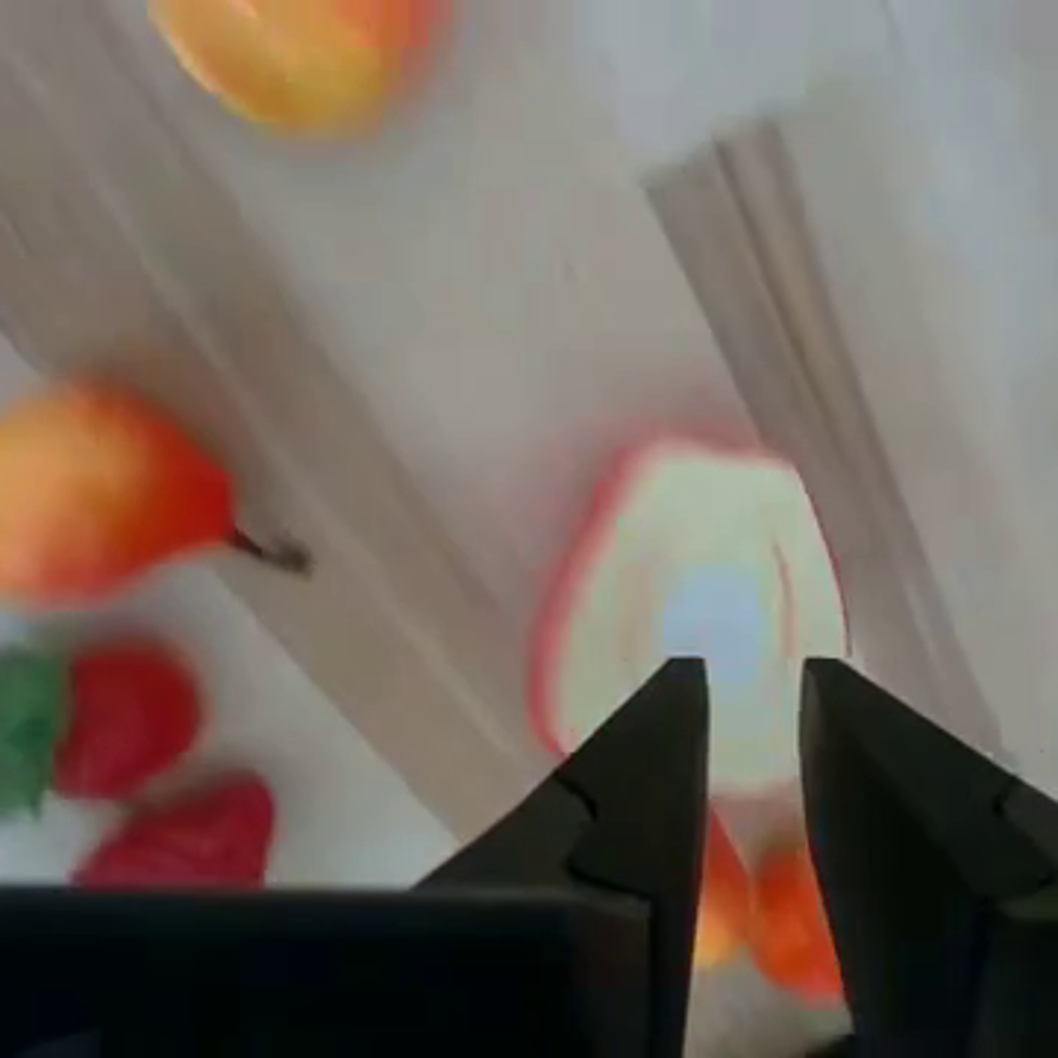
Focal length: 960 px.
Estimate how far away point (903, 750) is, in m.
0.080
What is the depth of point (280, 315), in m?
0.140
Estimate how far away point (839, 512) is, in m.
0.177
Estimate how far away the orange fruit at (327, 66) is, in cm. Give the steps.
True size ~ 2.6 cm
Opposite edges: (183, 66), (412, 66)
Size in pixels = 412 - 183 = 229 px
Distance from the camera = focal length * true size / size in pixels = 960 * 2.6 / 229 = 10.9 cm
